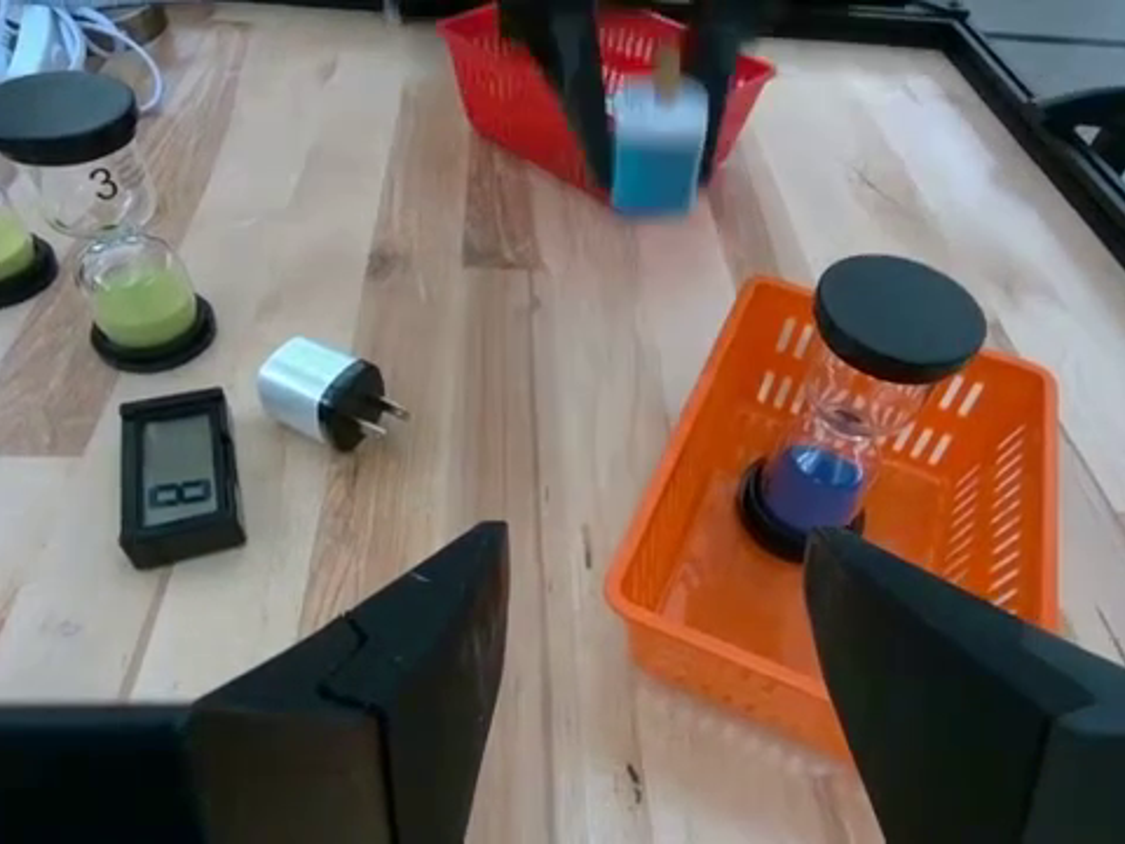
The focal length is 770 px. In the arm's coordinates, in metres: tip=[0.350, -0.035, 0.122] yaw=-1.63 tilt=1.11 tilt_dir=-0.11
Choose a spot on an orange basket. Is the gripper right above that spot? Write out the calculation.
Orange basket: pixel (919, 521)
Where the gripper would land: (576, 831)
Error right in the picture ≈ 0.128 m
Error up in the picture ≈ 0.109 m
Picture right, in the arm's axes = (cos(yaw), sin(yaw)) = (cos(-1.63), sin(-1.63)) = (-0.059, -0.998)
Picture up, in the arm's axes = (-sin(yaw), cos(yaw)) = (0.998, -0.059)
Move = error right × picture right + error up × picture up = 0.128 × (-0.059, -0.998) + 0.109 × (0.998, -0.059) = (0.101, -0.134) m
New position = tip + move = (0.350, -0.035) + (0.101, -0.134) = (0.451, -0.169) m
Length of the move = √(0.101² + (-0.134)²) = 0.168 m
Lined up (within 0.02 m)? 0.168 ≥ 0.02, so no
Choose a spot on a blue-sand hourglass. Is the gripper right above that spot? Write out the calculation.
Blue-sand hourglass: pixel (861, 399)
Where the gripper would land: (576, 831)
Error right in the picture ≈ 0.076 m
Error up in the picture ≈ 0.099 m
Picture right, in the arm's axes = (cos(yaw), sin(yaw)) = (cos(-1.63), sin(-1.63)) = (-0.059, -0.998)
Picture up, in the arm's axes = (-sin(yaw), cos(yaw)) = (0.998, -0.059)
Move = error right × picture right + error up × picture up = 0.076 × (-0.059, -0.998) + 0.099 × (0.998, -0.059) = (0.094, -0.082) m
New position = tip + move = (0.350, -0.035) + (0.094, -0.082) = (0.444, -0.117) m
Length of the move = √(0.094² + (-0.082)²) = 0.125 m
Lined up (within 0.02 m)? 0.125 ≥ 0.02, so no
